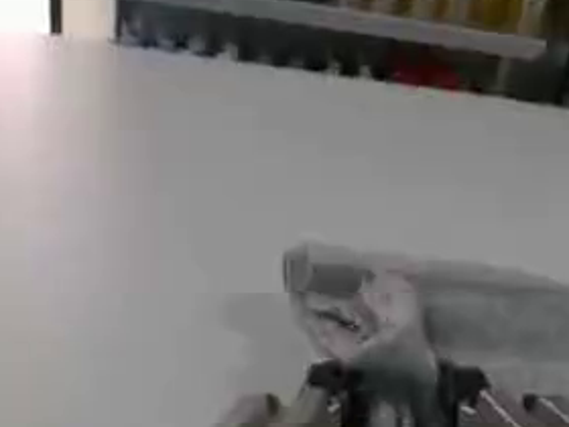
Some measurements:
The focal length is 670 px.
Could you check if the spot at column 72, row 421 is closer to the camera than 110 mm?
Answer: No.
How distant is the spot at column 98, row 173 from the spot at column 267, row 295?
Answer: About 111 mm.
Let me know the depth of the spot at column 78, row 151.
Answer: About 325 mm.
